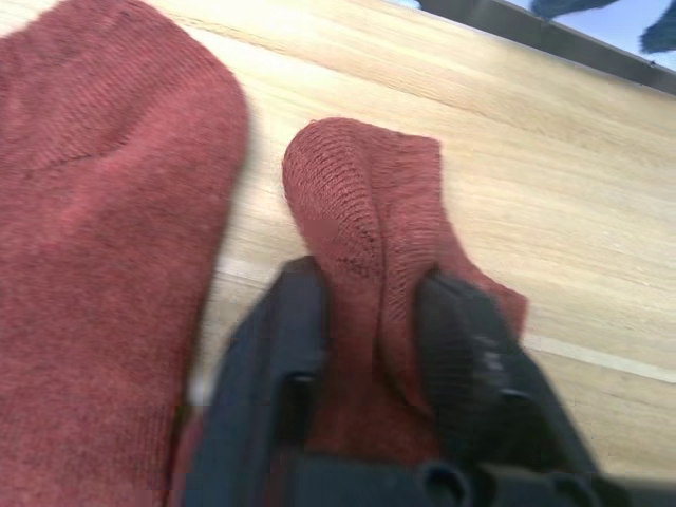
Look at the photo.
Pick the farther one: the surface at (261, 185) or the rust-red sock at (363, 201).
The surface at (261, 185).
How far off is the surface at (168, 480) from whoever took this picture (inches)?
2.9 inches.
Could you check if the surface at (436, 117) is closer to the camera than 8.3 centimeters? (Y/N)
N.
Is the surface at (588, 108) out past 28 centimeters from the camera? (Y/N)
N.
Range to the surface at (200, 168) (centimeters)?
9.4 centimeters.
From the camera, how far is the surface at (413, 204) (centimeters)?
10.0 centimeters.
